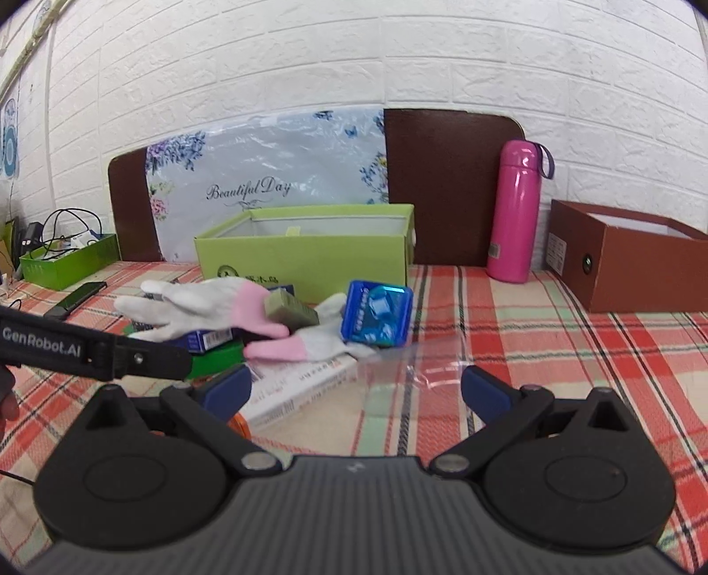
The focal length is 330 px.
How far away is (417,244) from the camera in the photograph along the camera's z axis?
1.690ft

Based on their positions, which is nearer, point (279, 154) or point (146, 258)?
point (279, 154)

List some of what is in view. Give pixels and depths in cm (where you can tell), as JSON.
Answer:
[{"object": "open green box", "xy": [305, 261], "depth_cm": 38.5}, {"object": "green tray", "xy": [67, 261]}, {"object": "clear cup", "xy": [398, 367]}, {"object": "open brown box", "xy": [629, 266], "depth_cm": 29.5}, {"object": "blue packet", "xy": [376, 319], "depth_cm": 29.0}, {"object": "pink bottle", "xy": [516, 212], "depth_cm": 40.1}]

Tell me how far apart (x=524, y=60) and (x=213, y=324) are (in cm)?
56.3

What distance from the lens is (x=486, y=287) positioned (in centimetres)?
41.7

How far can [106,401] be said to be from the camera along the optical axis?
6.6cm

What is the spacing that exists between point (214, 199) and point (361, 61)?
14.01 inches

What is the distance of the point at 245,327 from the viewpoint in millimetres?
282

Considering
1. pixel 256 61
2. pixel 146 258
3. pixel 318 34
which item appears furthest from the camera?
pixel 146 258

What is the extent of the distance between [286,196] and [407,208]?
0.200 metres

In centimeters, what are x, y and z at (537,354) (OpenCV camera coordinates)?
(18.2, 6.8, 28.8)

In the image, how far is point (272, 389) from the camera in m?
0.247

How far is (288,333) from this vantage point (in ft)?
1.000

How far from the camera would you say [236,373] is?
112mm

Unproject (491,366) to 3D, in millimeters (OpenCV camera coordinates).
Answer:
(129, 75, 286)

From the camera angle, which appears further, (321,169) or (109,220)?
(109,220)

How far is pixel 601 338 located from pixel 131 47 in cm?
101.6

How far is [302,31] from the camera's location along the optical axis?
16.88 inches
